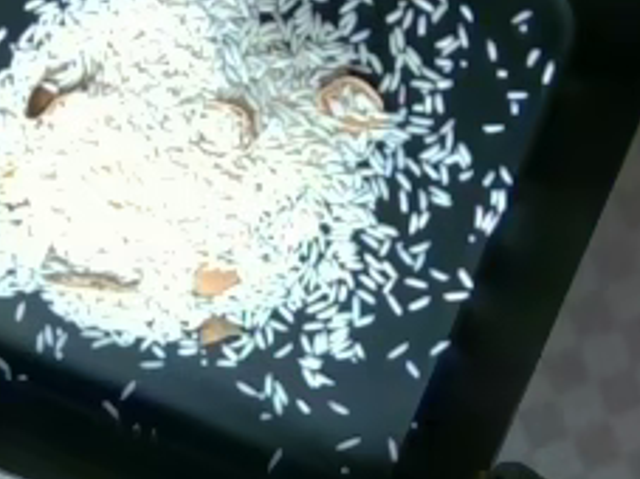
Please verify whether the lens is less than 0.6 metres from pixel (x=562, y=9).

yes

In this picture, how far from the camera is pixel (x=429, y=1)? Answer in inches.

10.4 inches

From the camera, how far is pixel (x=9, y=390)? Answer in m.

0.259 metres

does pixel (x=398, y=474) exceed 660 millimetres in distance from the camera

no

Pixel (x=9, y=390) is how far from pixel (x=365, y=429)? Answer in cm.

10.4 centimetres

